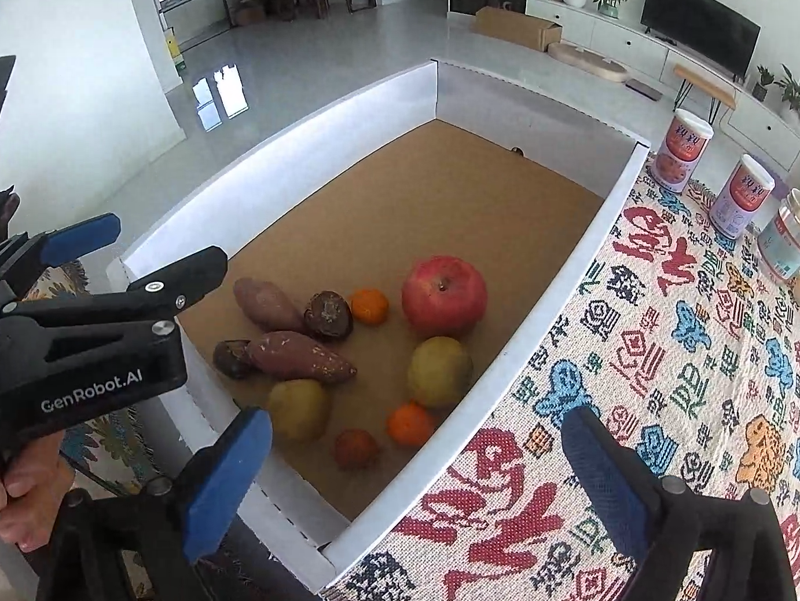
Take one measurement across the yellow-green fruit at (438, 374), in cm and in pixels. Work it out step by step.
Physical size ≈ 5.2 cm
Endpoints: (432, 409), (446, 337)
Size in pixels = sqrt((446 - 432)^2 + (409 - 337)^2) = 73 px
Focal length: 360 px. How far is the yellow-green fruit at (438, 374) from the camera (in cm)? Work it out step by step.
Depth = focal length * physical size / size in pixels = 360 * 5.2 / 73 = 25.6 cm
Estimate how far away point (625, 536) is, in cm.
6.3
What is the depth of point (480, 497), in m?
0.238
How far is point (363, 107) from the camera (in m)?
0.372
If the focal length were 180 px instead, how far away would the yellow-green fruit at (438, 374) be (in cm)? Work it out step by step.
Depth = focal length * physical size / size in pixels = 180 * 5.2 / 73 = 12.8 cm
